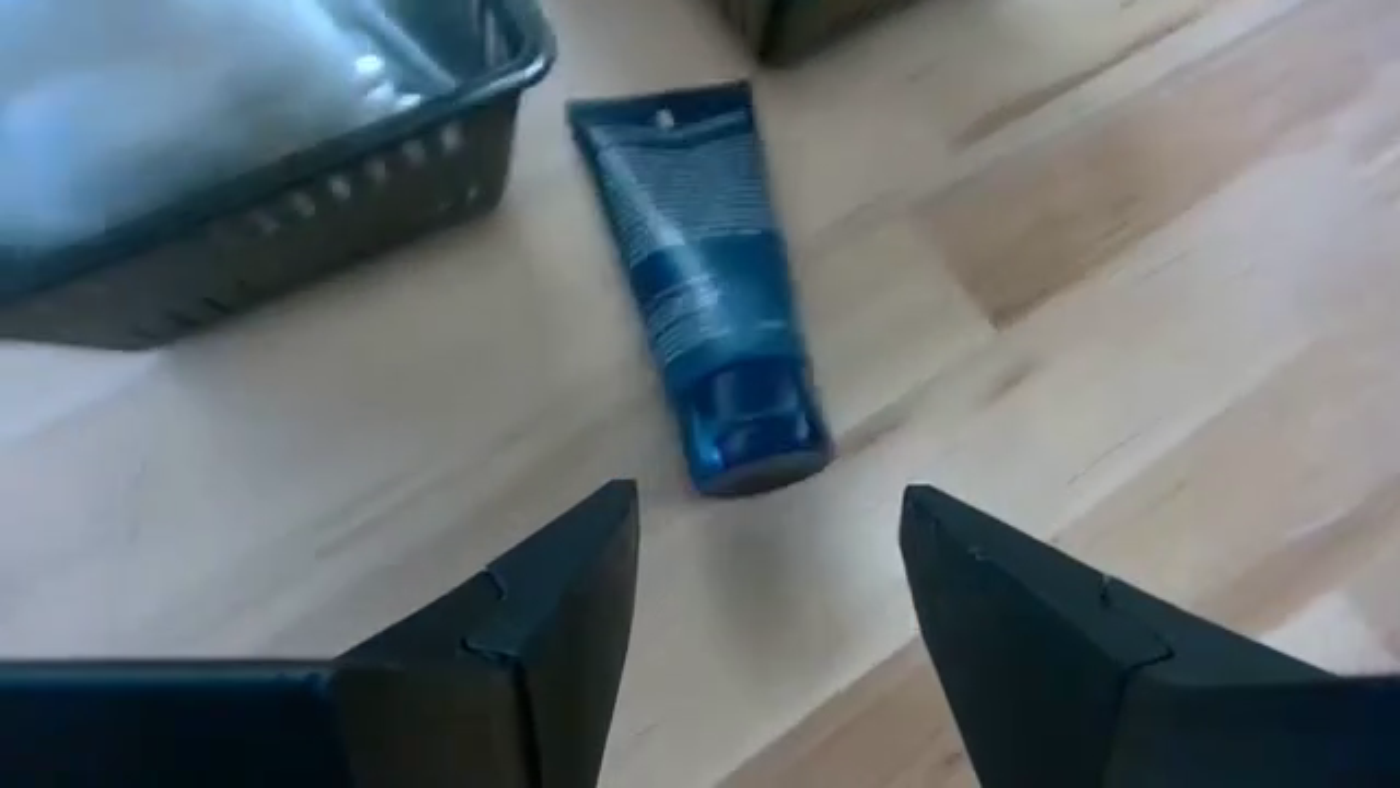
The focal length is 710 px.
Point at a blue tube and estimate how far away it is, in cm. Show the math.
Location: (672, 145)
Edges: (639, 304), (786, 270)
Size in pixels = √((786 - 639)² + (304 - 270)²) = 151 px
True size ≈ 3.2 cm
Depth = focal length · true size / size in pixels = 710 · 3.2 / 151 = 15.0 cm
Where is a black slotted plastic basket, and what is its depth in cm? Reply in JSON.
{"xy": [123, 292], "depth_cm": 11.8}
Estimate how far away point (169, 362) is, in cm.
15.1
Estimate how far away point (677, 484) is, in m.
0.154
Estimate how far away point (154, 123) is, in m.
0.106
